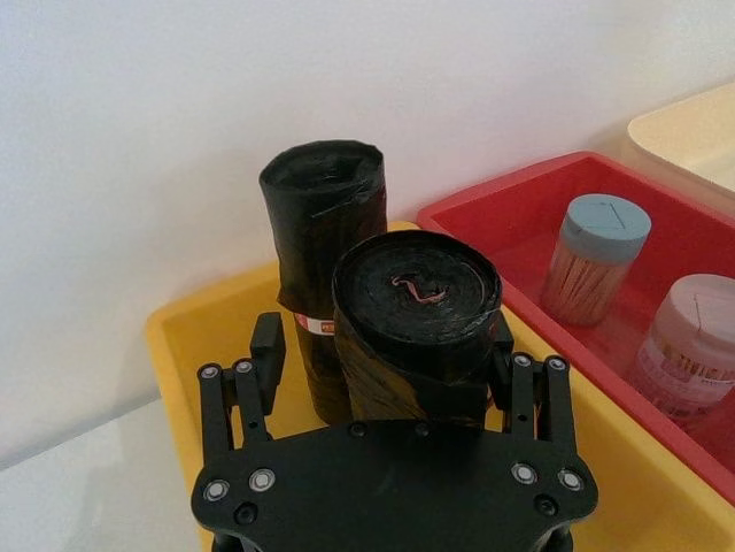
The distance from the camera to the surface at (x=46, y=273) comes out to 22.4 centimetres.
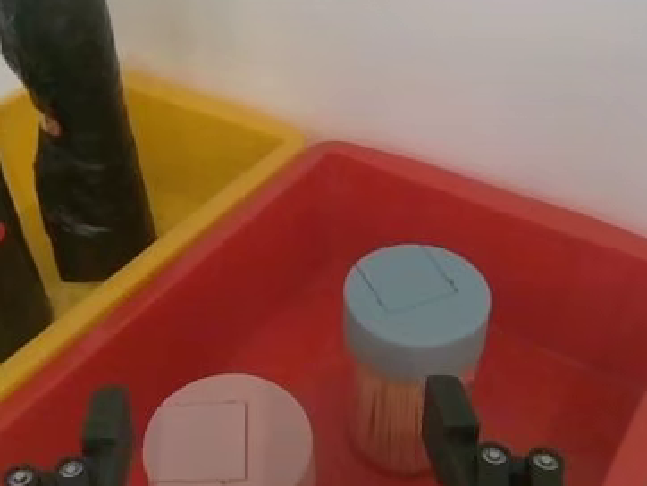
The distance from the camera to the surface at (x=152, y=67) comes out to 39.9 centimetres.
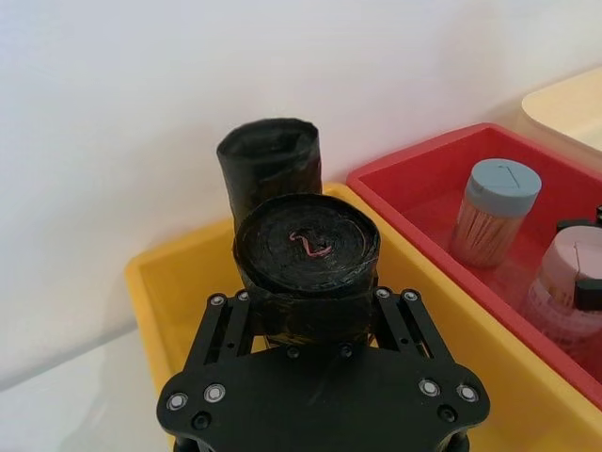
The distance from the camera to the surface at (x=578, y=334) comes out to 23.2 centimetres.
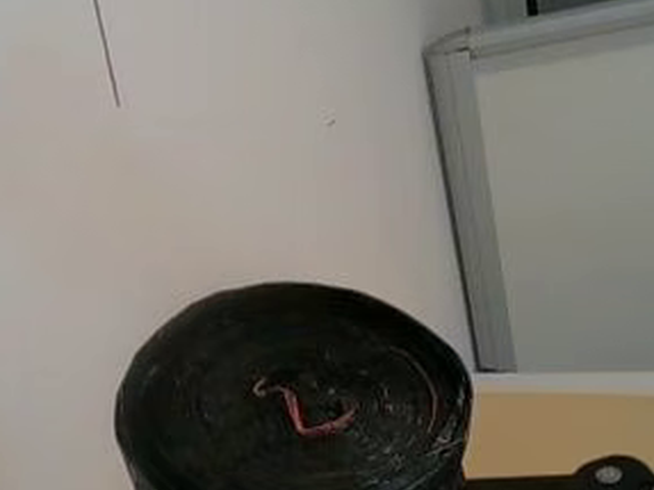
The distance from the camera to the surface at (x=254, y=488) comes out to 11.2 centimetres.
